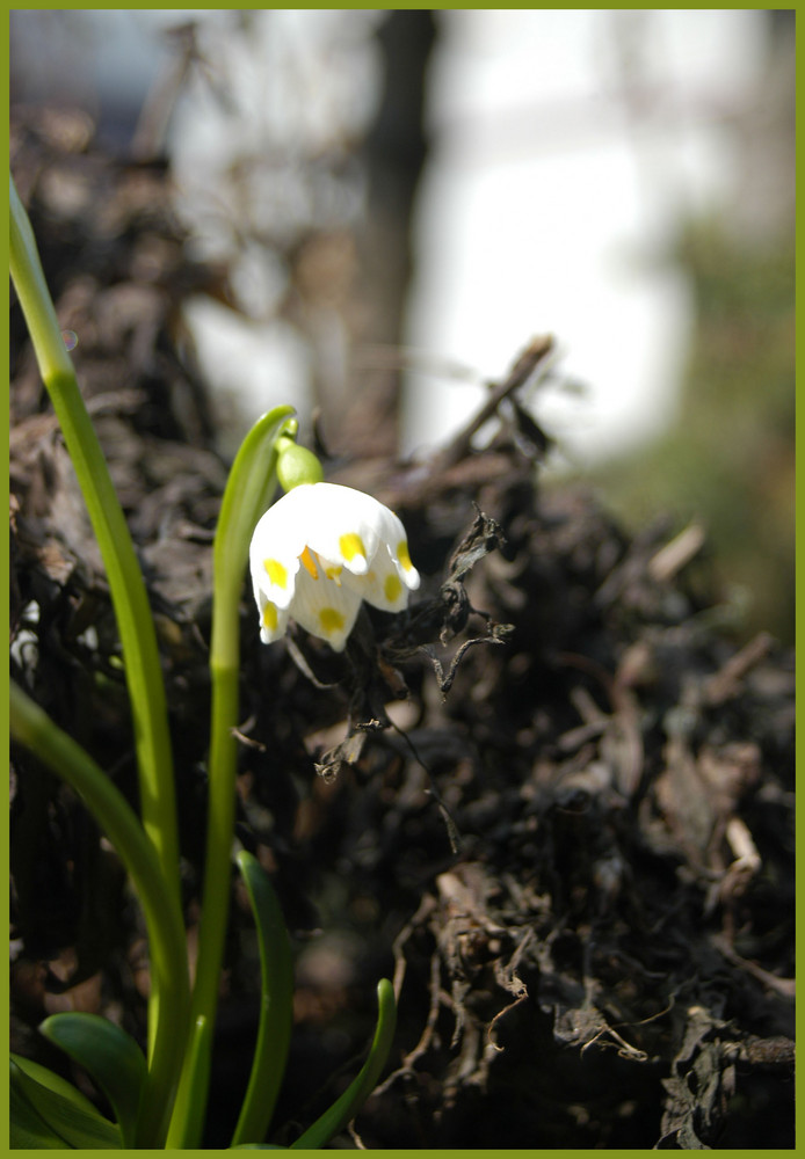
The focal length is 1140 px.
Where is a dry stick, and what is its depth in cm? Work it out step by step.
Position in the image: (497, 399)
Edge pixels: (440, 468), (550, 335)
Span in the image = √((550 − 440)² + (468 − 335)²) = 173 px
True span ≈ 3.4 cm
Distance from the camera = focal length × true span / span in the image = 1140 × 3.4 / 173 = 22.4 cm
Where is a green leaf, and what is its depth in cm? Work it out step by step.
Position in the image: (269, 1005)
Edge pixels: (258, 861), (262, 1137)
Span in the image = √((262 − 258)² + (1137 − 861)²) = 276 px
True span ≈ 4.4 cm
Distance from the camera = focal length × true span / span in the image = 1140 × 4.4 / 276 = 18.2 cm
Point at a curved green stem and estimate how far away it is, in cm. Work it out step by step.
Position in the image: (114, 558)
Edge pixels: (15, 192), (154, 1033)
Span in the image = √((154 − 15)² + (1033 − 192)²) = 852 px
True span ≈ 14.0 cm
Distance from the camera = focal length × true span / span in the image = 1140 × 14.0 / 852 = 18.7 cm
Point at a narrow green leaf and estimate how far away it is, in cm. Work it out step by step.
Position in the image: (220, 755)
Edge pixels: (186, 1149), (261, 418)
Span in the image = √((261 − 186)² + (1149 − 418)²) = 735 px
True span ≈ 12.2 cm
Distance from the camera = focal length × true span / span in the image = 1140 × 12.2 / 735 = 18.9 cm
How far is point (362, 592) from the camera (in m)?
0.179
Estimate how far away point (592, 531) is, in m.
0.284
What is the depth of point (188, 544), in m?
0.221
